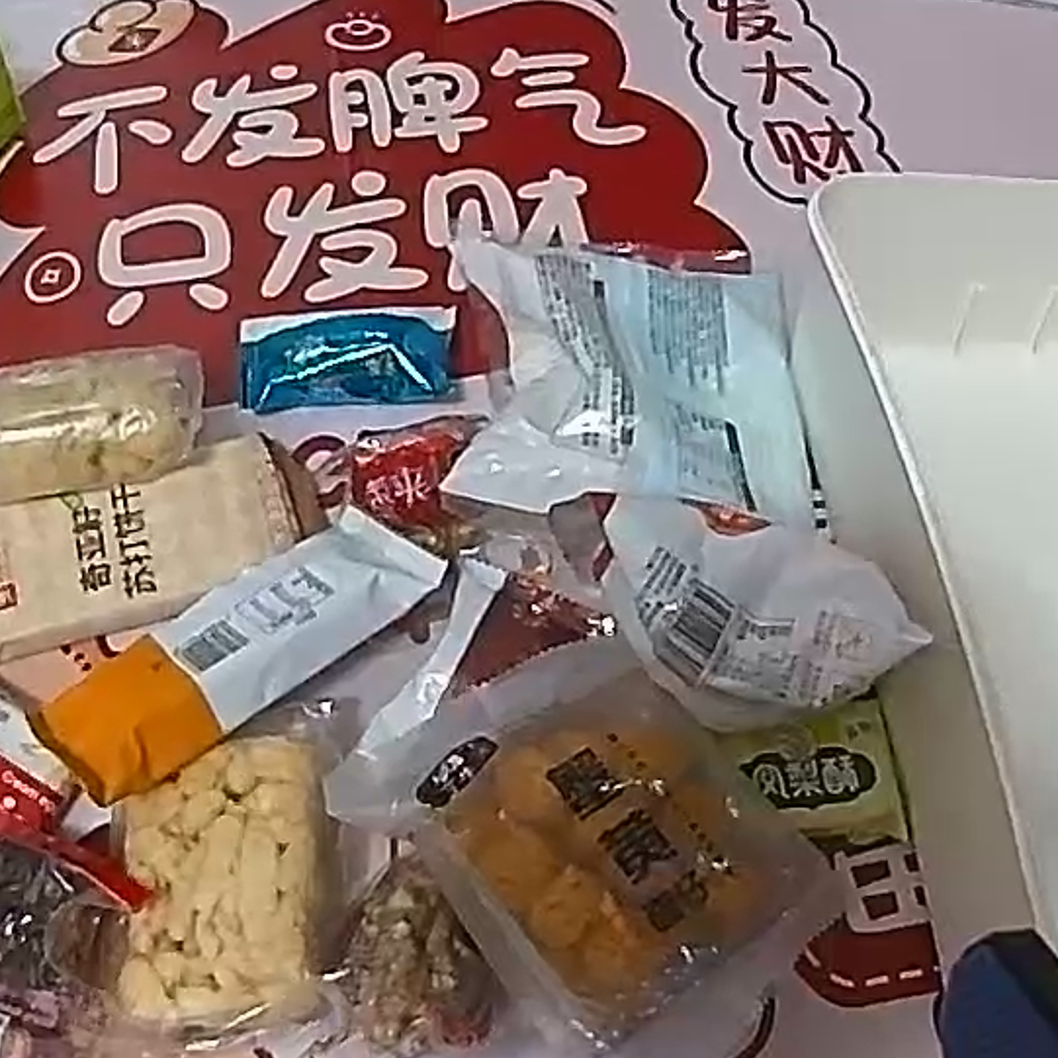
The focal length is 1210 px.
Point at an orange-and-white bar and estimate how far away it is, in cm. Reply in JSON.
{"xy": [241, 665], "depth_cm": 33.8}
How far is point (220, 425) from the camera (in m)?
0.438
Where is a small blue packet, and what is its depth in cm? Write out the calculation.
Pixel: (349, 356)
Edges: (239, 366), (450, 354)
Span in pixels = sqrt((450 - 239)^2 + (366 - 354)^2) = 211 px
Physical span: about 7.8 cm
Depth = focal length * physical span / span in pixels = 1210 * 7.8 / 211 = 44.7 cm
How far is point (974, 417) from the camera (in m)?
0.427
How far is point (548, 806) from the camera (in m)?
0.308
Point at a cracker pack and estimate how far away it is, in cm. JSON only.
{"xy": [124, 558], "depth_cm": 39.3}
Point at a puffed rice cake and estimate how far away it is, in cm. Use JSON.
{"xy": [225, 881], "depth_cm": 31.9}
